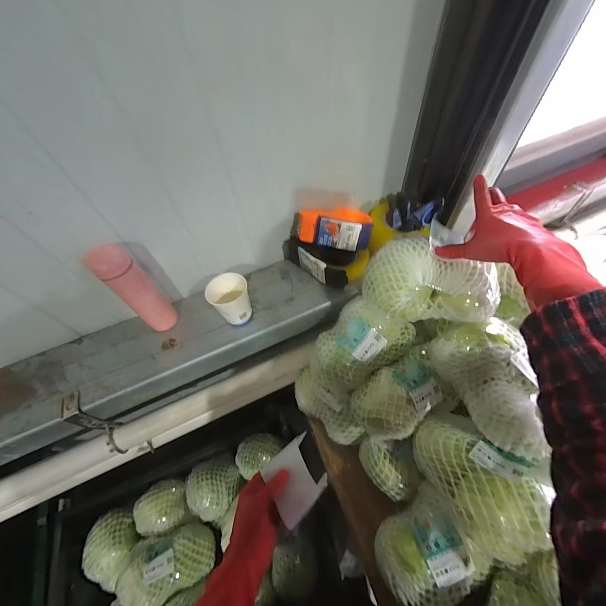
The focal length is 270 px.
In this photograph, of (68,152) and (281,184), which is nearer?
(68,152)

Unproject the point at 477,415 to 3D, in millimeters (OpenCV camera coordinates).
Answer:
(247, 160, 376)

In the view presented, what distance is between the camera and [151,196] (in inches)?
16.46

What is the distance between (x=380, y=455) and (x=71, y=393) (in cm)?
54.9

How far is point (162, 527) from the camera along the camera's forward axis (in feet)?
2.125

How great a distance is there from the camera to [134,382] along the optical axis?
1.517 ft

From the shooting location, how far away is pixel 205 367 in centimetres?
51.5

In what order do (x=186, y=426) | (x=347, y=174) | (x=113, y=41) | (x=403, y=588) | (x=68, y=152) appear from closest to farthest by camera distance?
(x=113, y=41)
(x=68, y=152)
(x=403, y=588)
(x=347, y=174)
(x=186, y=426)

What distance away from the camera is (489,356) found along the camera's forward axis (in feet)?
1.182

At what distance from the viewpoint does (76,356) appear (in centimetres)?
49.5

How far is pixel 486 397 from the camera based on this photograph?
365 mm

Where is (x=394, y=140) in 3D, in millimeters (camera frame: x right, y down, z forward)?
(173, -307, 502)

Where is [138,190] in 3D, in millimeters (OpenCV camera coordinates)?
(-247, -169, 400)

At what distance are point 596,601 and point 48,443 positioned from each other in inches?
27.24

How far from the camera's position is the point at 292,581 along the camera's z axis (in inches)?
23.05

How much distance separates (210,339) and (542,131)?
1508 mm

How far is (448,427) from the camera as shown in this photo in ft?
1.376

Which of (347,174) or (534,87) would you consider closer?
(534,87)

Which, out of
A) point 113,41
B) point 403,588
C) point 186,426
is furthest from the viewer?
point 186,426

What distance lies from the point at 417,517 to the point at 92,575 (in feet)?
2.458

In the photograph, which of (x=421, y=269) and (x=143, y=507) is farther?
(x=143, y=507)

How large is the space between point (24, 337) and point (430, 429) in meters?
0.811

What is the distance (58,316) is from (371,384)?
598 mm
